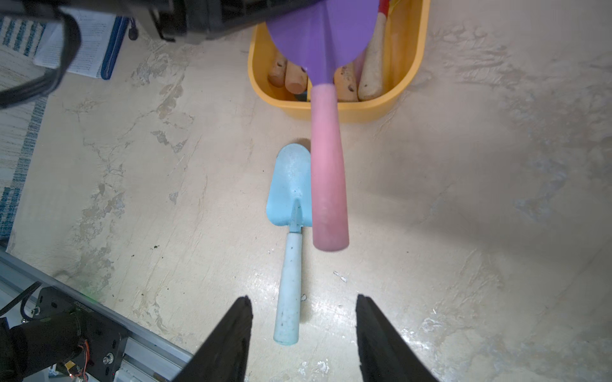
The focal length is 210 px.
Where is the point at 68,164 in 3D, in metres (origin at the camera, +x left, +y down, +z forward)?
(0.435, -0.042, 0.400)

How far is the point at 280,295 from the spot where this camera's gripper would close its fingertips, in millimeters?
142

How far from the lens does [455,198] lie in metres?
0.218

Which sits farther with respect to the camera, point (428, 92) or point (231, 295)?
point (231, 295)

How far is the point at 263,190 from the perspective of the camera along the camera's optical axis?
28.1cm

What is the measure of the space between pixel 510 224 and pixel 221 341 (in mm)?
261

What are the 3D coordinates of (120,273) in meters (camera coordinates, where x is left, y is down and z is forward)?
(0.282, 0.124, 0.334)

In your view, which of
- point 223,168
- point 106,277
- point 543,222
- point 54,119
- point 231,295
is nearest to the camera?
point 543,222

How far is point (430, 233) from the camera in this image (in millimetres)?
220

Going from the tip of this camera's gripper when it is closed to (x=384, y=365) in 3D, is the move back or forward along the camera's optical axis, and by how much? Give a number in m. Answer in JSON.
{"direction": "back", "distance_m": 0.029}

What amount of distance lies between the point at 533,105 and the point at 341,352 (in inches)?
11.95

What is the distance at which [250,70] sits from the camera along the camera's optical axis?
22.2cm

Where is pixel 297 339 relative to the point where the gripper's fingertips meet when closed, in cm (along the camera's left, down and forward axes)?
(0.5, 9.2, 12.3)

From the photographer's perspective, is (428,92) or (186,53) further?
(186,53)

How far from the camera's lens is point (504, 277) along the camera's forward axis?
0.655 ft

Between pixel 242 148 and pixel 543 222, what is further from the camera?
pixel 242 148

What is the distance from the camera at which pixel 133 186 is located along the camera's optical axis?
34.6 cm

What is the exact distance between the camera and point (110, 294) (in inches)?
13.21

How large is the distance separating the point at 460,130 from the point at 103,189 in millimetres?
526

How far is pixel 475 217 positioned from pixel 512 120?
0.097 metres

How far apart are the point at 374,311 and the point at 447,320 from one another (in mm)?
186

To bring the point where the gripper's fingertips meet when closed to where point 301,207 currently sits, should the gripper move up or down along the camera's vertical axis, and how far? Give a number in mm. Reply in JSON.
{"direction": "up", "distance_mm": 30}

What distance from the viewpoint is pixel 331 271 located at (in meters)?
0.244

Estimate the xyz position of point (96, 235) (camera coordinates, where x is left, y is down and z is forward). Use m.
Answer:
(0.344, 0.072, 0.359)

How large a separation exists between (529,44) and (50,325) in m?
0.665

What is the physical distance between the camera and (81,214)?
0.375 meters

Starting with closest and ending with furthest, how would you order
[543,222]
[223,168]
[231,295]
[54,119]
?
1. [543,222]
2. [231,295]
3. [223,168]
4. [54,119]
